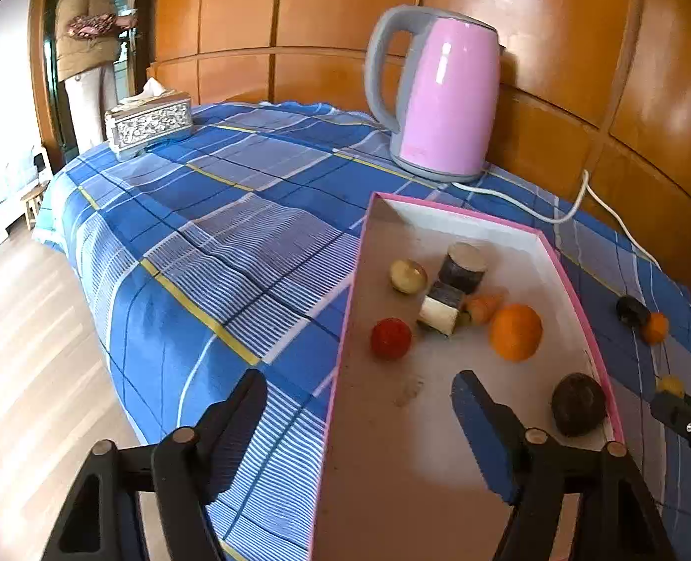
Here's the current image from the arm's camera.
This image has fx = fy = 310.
Estimate the camera's range to the point at (505, 69). I need it in inches. Round it.
15 inches
Estimate the camera's range to the point at (578, 101). I need it in inches. Round it.
13 inches
Estimate the camera's range to the point at (363, 421). I need it in inches. Round it.
6 inches
Estimate the camera's range to the point at (294, 340). I need it in inches. Round it.
8 inches
Estimate the camera's range to the point at (116, 282). I need it in inches. Round it.
9 inches
Estimate the camera's range to the point at (339, 398). I need it in inches. Round it.
6 inches
Say the depth of the point at (256, 89). I need it in inches. Round it.
28 inches
